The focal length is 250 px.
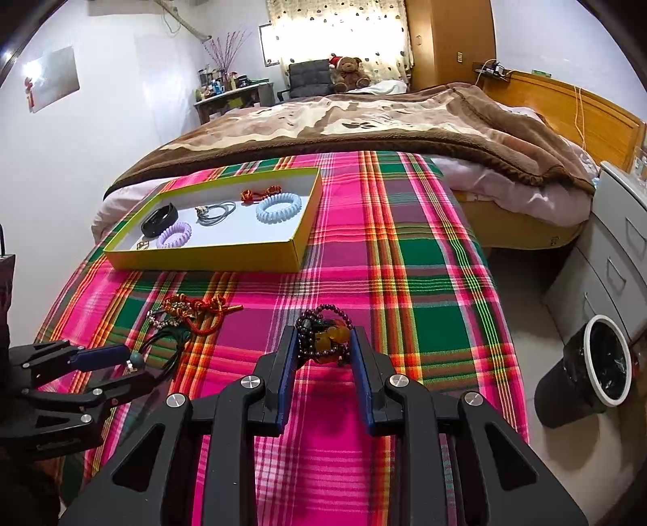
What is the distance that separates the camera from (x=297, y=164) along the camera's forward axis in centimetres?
38.7

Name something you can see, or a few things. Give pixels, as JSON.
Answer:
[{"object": "dark bead bracelet", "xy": [324, 336]}, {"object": "drawer cabinet", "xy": [615, 251]}, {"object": "bin", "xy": [590, 372]}]

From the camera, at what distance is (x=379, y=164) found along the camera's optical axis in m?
0.35

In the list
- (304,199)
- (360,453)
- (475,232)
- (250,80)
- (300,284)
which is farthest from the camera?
(250,80)

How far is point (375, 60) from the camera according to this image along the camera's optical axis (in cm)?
178.9

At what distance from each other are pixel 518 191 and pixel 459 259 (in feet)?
1.56

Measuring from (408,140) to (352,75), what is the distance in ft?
7.02

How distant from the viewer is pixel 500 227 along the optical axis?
0.54 meters

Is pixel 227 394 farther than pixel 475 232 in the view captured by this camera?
No

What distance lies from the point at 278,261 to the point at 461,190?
1.662ft

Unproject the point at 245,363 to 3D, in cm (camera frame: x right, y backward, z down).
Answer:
(-5.1, -15.6, 6.2)

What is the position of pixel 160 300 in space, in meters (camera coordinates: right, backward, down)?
(-0.158, -0.207, 0.028)

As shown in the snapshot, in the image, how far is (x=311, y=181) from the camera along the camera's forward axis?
298 mm

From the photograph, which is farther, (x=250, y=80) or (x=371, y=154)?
(x=250, y=80)

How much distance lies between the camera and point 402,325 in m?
0.16

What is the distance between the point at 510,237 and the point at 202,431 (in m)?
0.76

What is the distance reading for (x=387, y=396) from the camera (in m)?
0.07

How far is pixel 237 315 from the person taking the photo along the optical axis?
0.18 meters
